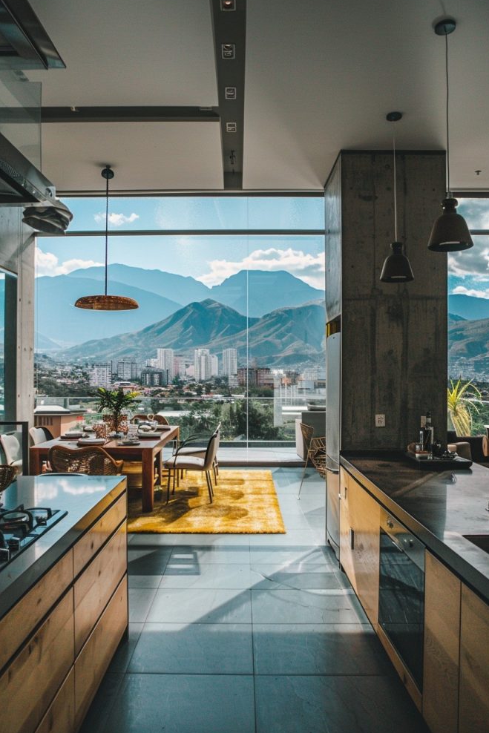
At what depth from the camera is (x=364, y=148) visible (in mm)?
3536

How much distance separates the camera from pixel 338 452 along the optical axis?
351cm

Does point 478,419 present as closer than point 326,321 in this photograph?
No

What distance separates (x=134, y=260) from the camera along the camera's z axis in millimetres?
7197

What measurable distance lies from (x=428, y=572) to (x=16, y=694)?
1378 millimetres

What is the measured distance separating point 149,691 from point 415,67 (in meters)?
3.55

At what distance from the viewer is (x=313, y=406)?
7.05 meters

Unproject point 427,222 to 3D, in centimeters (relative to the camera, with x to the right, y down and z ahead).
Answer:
(139, -109, 346)

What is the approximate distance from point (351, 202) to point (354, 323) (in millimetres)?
933

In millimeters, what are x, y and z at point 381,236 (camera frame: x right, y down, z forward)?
(1051, -997, 3483)

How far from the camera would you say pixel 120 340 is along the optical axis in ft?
24.0

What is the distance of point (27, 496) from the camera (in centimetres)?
200

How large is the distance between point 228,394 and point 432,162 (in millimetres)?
4458

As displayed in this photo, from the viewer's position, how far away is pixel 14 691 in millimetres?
1143

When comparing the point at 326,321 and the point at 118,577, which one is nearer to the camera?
the point at 118,577

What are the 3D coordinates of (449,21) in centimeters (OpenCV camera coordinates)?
(103, -173, 229)

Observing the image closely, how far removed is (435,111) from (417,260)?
986 millimetres

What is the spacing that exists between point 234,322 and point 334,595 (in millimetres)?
4904

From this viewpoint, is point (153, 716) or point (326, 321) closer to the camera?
point (153, 716)

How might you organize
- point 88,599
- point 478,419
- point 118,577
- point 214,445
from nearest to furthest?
point 88,599, point 118,577, point 214,445, point 478,419

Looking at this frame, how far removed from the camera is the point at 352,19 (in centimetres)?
229

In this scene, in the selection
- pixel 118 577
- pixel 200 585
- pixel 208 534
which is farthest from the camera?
pixel 208 534

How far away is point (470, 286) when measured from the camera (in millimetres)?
6501
